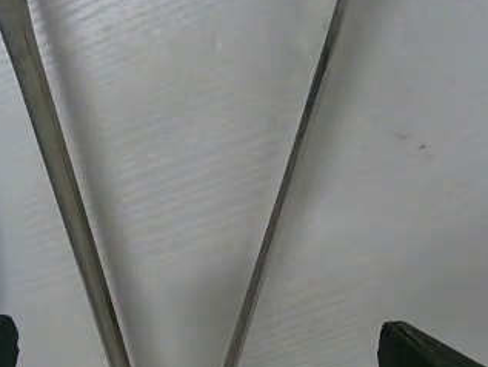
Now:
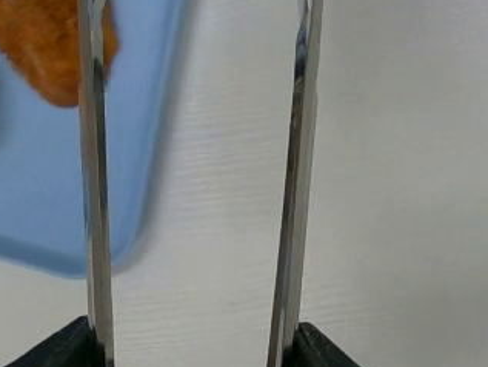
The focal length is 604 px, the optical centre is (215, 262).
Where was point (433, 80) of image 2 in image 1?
[256, 46]
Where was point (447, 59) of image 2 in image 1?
[264, 18]
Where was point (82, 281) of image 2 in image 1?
out of view
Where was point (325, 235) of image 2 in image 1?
[186, 252]
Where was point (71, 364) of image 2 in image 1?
on the gripper
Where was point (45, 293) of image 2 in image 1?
out of view
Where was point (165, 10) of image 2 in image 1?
out of view
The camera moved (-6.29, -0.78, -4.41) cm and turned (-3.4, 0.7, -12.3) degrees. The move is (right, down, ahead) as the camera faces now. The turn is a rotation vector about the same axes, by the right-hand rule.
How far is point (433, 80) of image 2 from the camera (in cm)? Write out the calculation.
Same point in image 1: (256, 46)
Lens distortion: small
Without the rotation = (256, 46) rotated by (3.4, -0.7, 12.3) degrees = (299, 19)
Parallax in x = 299 - 433 = -134 px
Pixels from centre = 299 - 215 = 84 px
Depth = (focal length · move right - pixels from centre · move ahead) / parallax = (604 · (-6.29) - 84 · (-4.41)) / (-134) = (-3799.16 - (-370.44)) / (-134) = -3428.72 / (-134) = 25.6 cm
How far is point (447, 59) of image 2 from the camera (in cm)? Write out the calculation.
Same point in image 1: (264, 18)
Lens distortion: small
Without the rotation = (264, 18) rotated by (3.4, -0.7, 12.3) degrees = (314, -8)
Parallax in x = 314 - 447 = -133 px
Pixels from centre = 314 - 215 = 99 px
Depth = (focal length · move right - pixels from centre · move ahead) / parallax = (604 · (-6.29) - 99 · (-4.41)) / (-133) = (-3799.16 - (-436.59)) / (-133) = -3362.57 / (-133) = 25.3 cm
